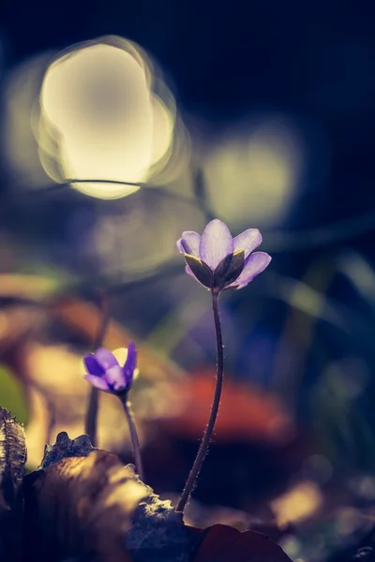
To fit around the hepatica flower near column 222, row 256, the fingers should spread 0.025 m.
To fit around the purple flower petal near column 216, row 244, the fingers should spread 0.009 m.
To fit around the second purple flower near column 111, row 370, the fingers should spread 0.014 m.
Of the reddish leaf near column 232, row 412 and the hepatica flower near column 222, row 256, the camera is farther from the reddish leaf.
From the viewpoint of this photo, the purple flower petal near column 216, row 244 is 0.318 m away.
